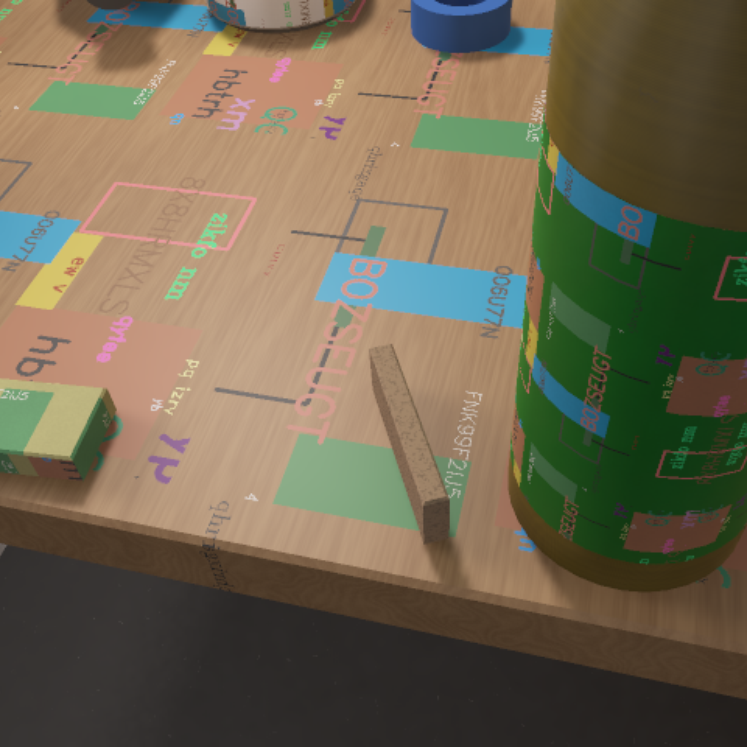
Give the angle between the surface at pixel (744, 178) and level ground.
Roughly 90 degrees
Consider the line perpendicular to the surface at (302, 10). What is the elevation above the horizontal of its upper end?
Roughly 0 degrees
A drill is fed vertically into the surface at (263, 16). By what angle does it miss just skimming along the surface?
Roughly 0 degrees
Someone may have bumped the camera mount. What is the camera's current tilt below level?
Roughly 48 degrees
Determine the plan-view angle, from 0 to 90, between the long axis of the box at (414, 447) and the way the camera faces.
Roughly 10 degrees
